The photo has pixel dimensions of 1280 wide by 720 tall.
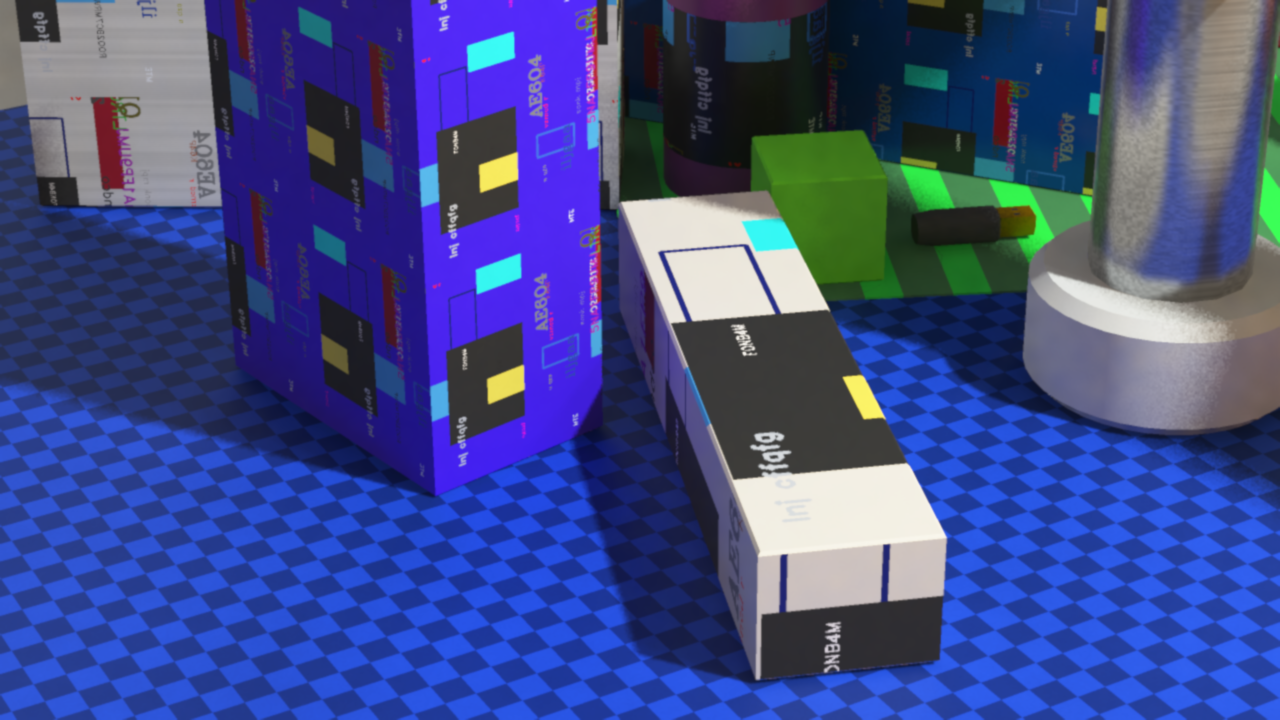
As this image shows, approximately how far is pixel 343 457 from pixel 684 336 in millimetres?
101

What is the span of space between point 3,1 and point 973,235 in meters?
0.581

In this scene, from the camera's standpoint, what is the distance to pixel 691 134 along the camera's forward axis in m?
0.882

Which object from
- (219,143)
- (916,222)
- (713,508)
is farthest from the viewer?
(916,222)

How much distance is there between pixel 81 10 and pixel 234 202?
131 millimetres

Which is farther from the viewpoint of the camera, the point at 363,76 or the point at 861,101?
the point at 861,101

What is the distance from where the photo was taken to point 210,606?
686 millimetres

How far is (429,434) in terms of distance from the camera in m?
0.723

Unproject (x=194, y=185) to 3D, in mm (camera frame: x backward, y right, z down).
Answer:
(-888, -145, -57)

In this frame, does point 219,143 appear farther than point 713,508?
Yes

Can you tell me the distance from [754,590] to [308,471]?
0.510ft

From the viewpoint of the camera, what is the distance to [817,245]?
2.732 ft

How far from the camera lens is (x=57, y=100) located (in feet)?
2.870

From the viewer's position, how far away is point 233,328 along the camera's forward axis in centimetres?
79.0

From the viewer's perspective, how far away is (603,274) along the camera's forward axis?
849 mm

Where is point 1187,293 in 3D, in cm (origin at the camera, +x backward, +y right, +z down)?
(-75.1, 15.1, -1.8)

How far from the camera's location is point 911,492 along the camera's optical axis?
0.660m

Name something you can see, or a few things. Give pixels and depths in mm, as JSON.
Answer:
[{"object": "block", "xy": [827, 200], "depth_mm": 826}]
